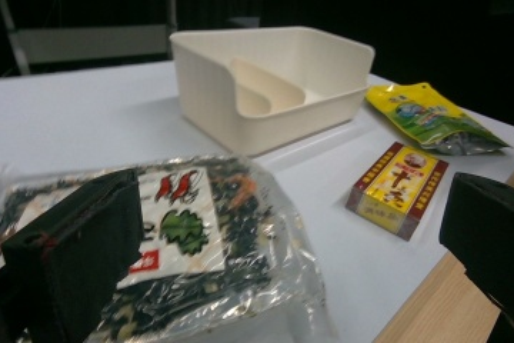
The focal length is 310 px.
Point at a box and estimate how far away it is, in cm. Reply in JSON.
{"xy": [394, 189], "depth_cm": 27.0}
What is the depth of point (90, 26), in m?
1.707
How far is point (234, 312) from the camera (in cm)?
15.3
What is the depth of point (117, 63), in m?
2.037
